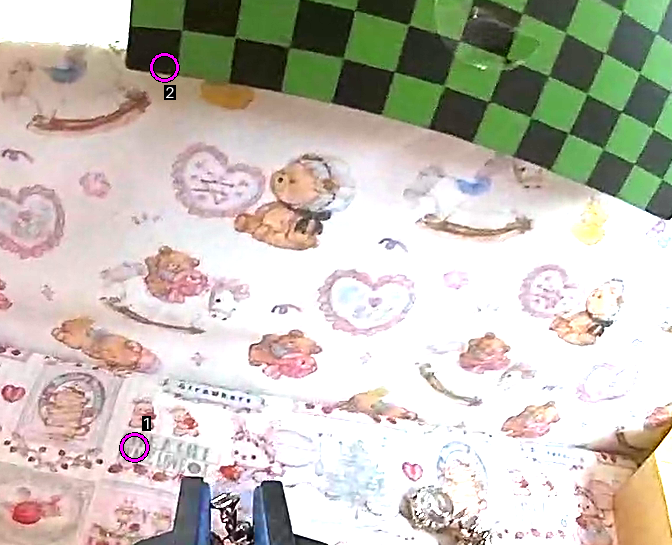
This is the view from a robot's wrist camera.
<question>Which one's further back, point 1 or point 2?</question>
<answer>From the camera's viewpoint, the farther of point 1 and point 2 is point 1.</answer>
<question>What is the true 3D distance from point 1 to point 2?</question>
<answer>Point 1 and point 2 sit about 0.139 m from each other.</answer>
